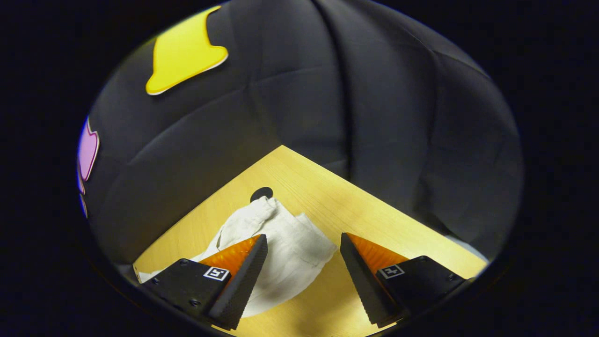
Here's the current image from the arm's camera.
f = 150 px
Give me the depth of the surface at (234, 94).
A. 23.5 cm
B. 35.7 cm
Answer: A
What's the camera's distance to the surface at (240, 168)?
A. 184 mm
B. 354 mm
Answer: B
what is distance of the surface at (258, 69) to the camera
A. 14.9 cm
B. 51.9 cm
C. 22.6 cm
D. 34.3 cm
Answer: C
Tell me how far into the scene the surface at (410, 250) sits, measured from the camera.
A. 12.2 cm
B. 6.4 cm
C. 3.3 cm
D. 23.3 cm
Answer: A
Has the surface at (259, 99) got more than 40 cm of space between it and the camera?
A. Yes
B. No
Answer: B
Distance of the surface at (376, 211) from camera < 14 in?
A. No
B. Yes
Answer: B
